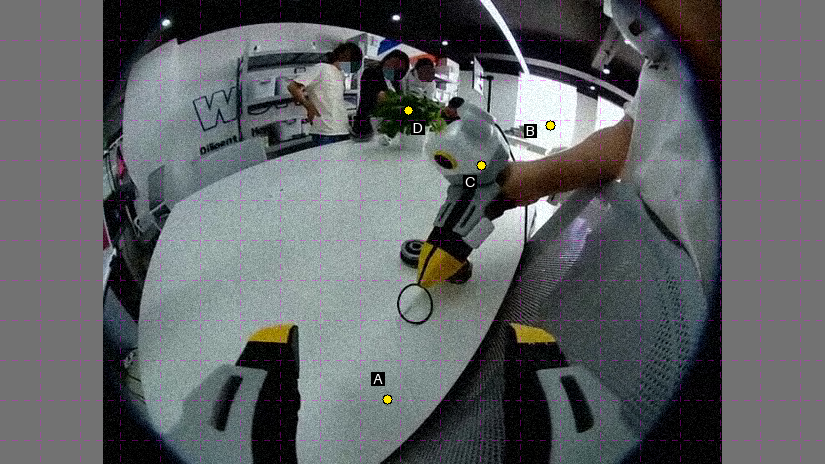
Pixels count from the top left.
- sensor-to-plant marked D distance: 78.7cm.
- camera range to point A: 13.3cm.
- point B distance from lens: 360.1cm.
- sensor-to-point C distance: 18.0cm.
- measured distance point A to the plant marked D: 95.5cm.
